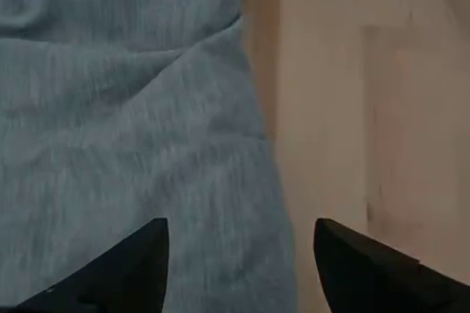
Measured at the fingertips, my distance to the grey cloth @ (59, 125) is 11.6 cm.
